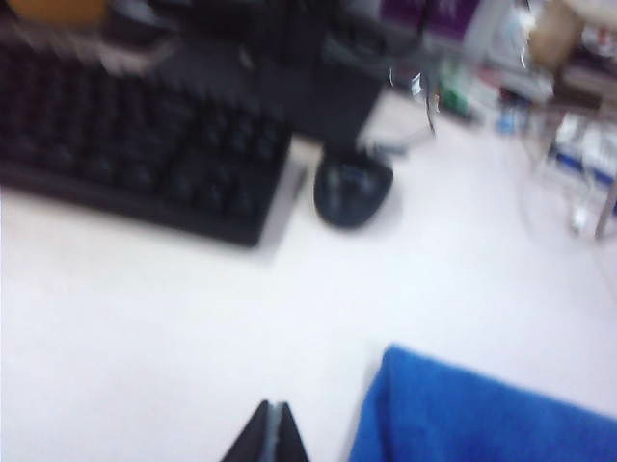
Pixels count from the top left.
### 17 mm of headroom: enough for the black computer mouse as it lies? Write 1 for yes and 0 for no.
0

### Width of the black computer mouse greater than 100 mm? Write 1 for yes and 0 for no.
0

